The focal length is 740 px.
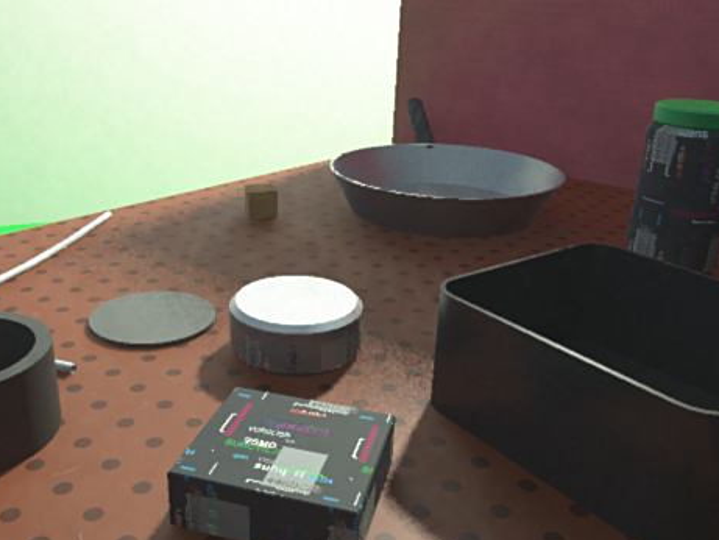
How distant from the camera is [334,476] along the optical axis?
0.314 metres

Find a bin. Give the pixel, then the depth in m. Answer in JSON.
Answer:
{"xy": [615, 422], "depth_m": 0.326}

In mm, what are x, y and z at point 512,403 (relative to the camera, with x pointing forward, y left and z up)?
(373, -75, -66)

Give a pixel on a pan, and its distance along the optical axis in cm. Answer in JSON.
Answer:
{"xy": [445, 178], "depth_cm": 88.3}

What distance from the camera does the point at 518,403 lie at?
36.9cm

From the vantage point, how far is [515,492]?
0.357 meters

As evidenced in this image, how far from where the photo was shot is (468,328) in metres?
0.387

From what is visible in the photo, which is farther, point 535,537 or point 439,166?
point 439,166

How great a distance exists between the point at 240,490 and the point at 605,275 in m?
0.291

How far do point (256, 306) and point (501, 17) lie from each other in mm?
655

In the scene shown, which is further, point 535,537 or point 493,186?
point 493,186

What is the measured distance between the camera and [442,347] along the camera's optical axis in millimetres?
407

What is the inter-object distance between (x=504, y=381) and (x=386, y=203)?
35.0 centimetres

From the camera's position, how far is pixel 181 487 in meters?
0.311

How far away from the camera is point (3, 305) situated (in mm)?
524

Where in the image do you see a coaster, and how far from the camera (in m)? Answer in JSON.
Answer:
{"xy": [152, 320], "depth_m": 0.502}

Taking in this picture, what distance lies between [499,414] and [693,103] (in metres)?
0.372

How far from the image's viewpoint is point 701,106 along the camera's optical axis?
0.604 meters

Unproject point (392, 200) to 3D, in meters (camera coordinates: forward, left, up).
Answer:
(0.692, -0.030, 0.064)

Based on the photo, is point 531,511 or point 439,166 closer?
point 531,511
